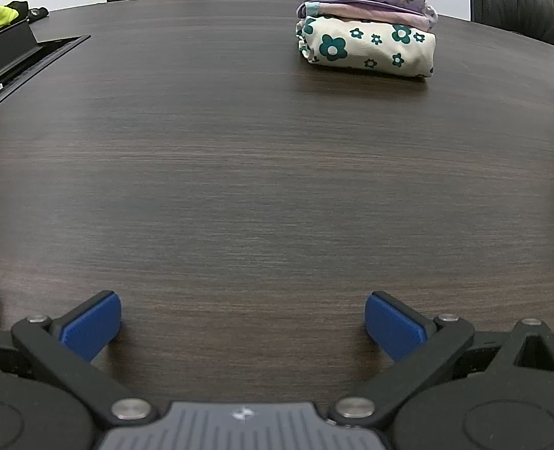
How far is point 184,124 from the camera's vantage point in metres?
0.289

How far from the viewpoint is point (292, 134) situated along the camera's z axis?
0.283 m

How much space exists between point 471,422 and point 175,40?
55.5 centimetres

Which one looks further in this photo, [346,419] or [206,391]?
[206,391]

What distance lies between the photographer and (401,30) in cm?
39.6

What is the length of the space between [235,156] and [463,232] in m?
0.155

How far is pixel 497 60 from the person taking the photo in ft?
1.792

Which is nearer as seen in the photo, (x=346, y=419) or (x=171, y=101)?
(x=346, y=419)

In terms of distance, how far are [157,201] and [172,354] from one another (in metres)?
0.101

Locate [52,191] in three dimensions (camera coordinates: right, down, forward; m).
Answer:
(-0.144, -0.021, 0.217)

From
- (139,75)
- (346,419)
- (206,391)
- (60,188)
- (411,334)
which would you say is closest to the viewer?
(346,419)

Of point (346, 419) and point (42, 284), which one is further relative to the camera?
point (42, 284)

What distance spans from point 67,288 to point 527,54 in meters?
0.923

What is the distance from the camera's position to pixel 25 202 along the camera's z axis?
0.680 ft

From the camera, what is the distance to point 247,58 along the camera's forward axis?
0.425m

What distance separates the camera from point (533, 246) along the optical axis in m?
0.202

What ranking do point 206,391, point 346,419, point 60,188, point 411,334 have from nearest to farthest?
point 346,419 → point 411,334 → point 206,391 → point 60,188

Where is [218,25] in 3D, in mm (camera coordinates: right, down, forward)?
(-91, -323, 561)

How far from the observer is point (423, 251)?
0.641 feet

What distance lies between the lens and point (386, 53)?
0.400 meters

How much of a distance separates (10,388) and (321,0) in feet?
1.524

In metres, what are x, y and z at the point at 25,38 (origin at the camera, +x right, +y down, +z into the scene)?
(-0.422, -0.316, 0.493)
